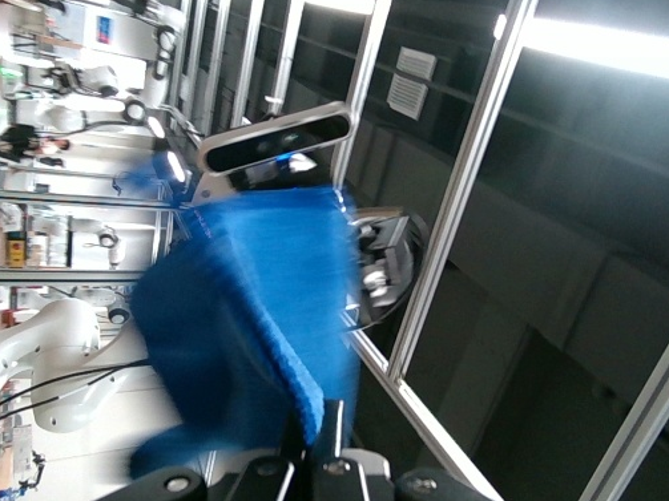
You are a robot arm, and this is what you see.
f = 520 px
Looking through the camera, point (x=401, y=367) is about 53.7 inches away.
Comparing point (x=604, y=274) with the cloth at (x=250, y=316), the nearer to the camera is the cloth at (x=250, y=316).
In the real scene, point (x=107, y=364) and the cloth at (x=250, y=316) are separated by 32.4 inches, point to point.
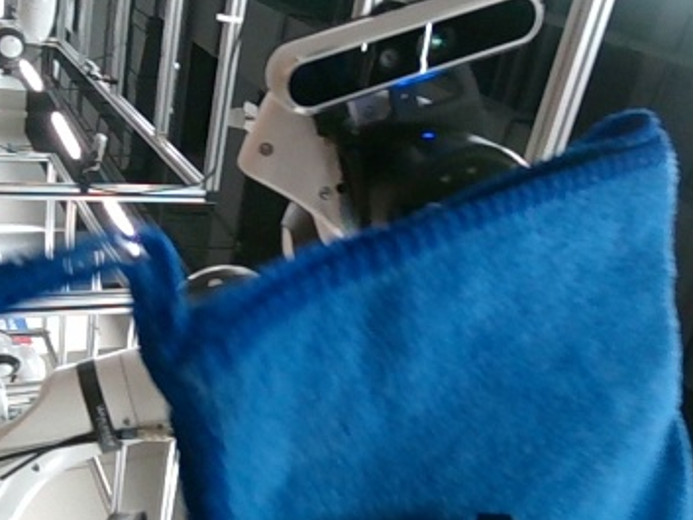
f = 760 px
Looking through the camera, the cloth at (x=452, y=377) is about 5.7 inches away.
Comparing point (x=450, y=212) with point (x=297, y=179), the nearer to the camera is point (x=450, y=212).
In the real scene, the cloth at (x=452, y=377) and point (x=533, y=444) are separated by 1.0 inches, point to point.
